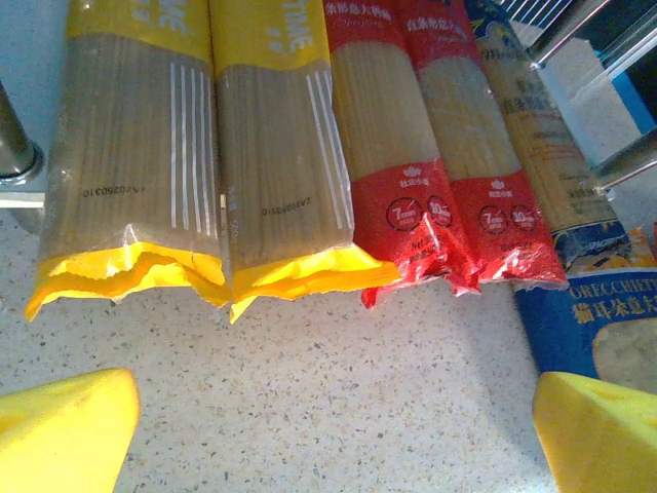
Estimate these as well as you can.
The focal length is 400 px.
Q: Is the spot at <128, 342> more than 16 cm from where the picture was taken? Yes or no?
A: yes
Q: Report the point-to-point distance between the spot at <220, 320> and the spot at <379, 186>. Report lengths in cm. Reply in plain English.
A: The straight-line distance between the spot at <220, 320> and the spot at <379, 186> is 13.6 cm.
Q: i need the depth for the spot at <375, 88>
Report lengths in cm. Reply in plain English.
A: The distance between the lens and the spot at <375, 88> is 27.2 cm.
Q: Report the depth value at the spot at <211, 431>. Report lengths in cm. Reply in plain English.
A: The distance from the camera to the spot at <211, 431> is 23.8 cm.
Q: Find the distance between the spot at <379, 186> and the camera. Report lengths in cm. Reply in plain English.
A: The image puts the spot at <379, 186> at a depth of 23.6 cm.
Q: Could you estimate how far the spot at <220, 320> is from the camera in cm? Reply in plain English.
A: In this image, the depth of the spot at <220, 320> is roughly 26.6 cm.
